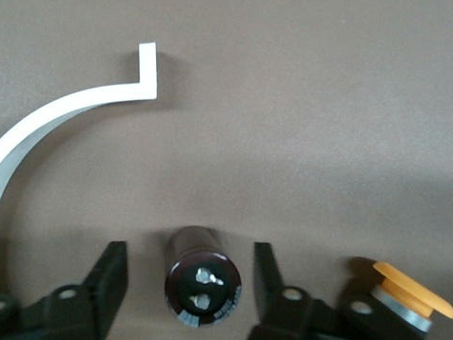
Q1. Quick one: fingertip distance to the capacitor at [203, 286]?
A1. roughly 0.031 metres

